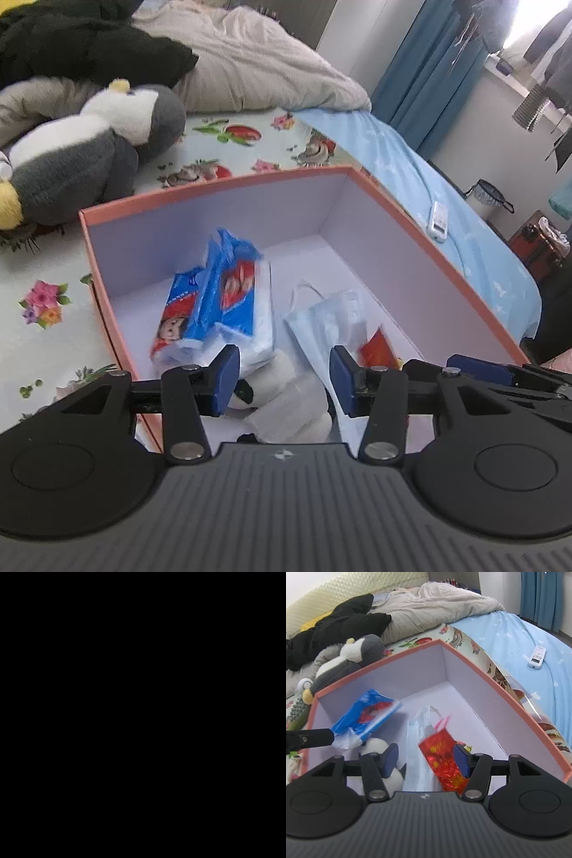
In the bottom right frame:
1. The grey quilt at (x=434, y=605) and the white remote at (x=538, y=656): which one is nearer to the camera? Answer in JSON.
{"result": "white remote"}
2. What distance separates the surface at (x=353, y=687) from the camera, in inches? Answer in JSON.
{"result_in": 12.9}
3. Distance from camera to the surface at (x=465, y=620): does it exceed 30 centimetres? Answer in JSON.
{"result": true}
